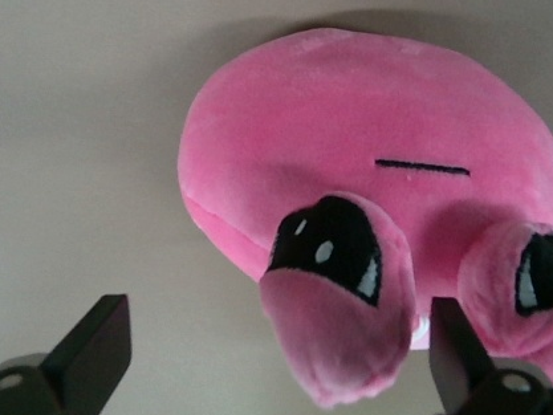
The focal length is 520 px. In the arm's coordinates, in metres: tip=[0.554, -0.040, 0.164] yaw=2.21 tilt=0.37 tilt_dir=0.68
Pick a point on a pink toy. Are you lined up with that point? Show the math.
Pink toy: at (368, 173)
Going straight down, the gripper lands at: (289, 116)
Error right in the image ≈ 0.030 m
Error up in the image ≈ 0.037 m, after correcting for the viewing angle (in raw pixels, the point is below the landing spot)
Image right, in the arm's axes = (cos(yaw), sin(yaw)) = (cos(2.21), sin(2.21)) = (-0.597, 0.803)
Image up, in the arm's axes = (-sin(yaw), cos(yaw)) = (-0.803, -0.597)
Move = error right · image right + error up · image up = 0.030 · (-0.597, 0.803) + 0.037 · (-0.803, -0.597) = (-0.048, 0.002) m
Target = tip + move = (0.554, -0.040) + (-0.048, 0.002) = (0.506, -0.038) m
Distance to move = √((-0.048)² + 0.002²) = 0.048 m
Lined up (within 0.02 m)? 0.048 ≥ 0.02, so no
